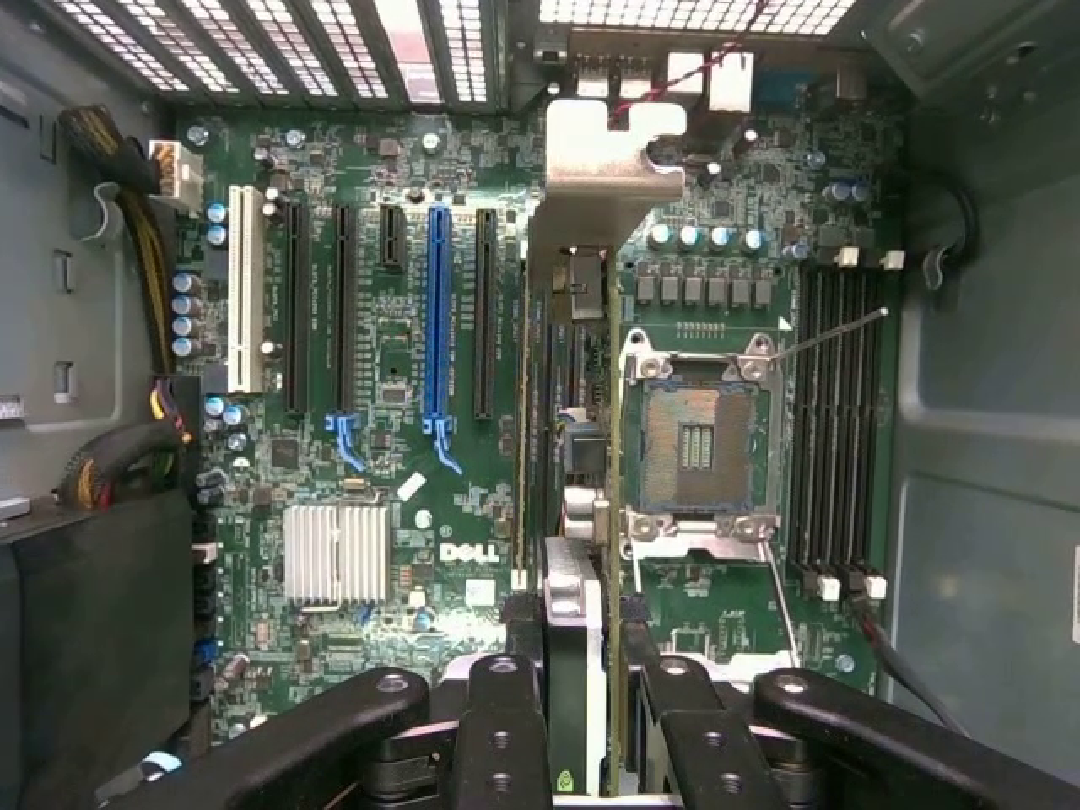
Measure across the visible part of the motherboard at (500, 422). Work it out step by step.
True size ≈ 30.4 cm
Edges: (204, 425), (890, 419)
Size in the image = sqrt((890 - 204)^2 + (425 - 419)^2) = 686 px
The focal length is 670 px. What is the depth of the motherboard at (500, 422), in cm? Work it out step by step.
Distance = focal length * true size / size in the image = 670 * 30.4 / 686 = 29.7 cm
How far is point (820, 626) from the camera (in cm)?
30.4
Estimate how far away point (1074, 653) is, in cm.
20.4
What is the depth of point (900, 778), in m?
0.086
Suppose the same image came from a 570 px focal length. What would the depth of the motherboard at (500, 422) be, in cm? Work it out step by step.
Distance = focal length * true size / size in the image = 570 * 30.4 / 686 = 25.3 cm
